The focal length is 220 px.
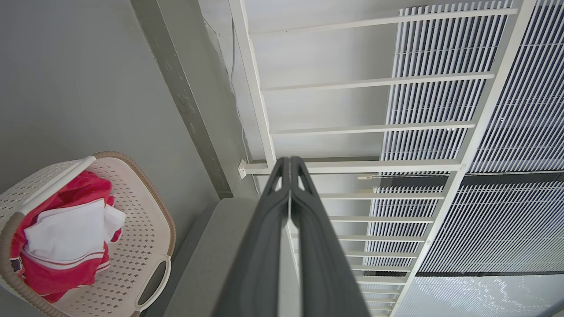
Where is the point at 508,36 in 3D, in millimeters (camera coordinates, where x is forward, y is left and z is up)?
(609, -691, 350)

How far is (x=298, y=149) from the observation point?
47.55 inches

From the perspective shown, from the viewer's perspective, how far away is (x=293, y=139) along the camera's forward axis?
1182mm

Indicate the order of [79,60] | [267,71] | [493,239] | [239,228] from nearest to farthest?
[79,60]
[239,228]
[267,71]
[493,239]

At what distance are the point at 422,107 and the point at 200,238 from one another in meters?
0.90

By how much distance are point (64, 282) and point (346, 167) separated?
0.94m

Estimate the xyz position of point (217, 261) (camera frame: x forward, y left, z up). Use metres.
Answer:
(0.576, 0.170, -0.298)

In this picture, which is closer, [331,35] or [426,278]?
[331,35]

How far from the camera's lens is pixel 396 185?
1.07 metres

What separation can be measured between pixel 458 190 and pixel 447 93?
56.7 centimetres

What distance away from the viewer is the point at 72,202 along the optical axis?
0.34 metres

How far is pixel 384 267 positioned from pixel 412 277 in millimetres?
171

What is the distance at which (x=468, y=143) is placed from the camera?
2.693ft

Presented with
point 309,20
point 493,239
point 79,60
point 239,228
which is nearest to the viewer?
point 79,60

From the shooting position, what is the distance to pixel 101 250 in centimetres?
40.1

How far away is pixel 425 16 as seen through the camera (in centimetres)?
65.0

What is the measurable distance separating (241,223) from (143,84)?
1.625 ft

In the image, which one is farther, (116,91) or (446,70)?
(446,70)

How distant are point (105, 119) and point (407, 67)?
91.6 centimetres

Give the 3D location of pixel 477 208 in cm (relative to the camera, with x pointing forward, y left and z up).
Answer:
(109.3, -103.4, -30.4)

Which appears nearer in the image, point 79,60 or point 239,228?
point 79,60

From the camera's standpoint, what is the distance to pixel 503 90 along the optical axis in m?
0.77

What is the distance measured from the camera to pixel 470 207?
1.09m
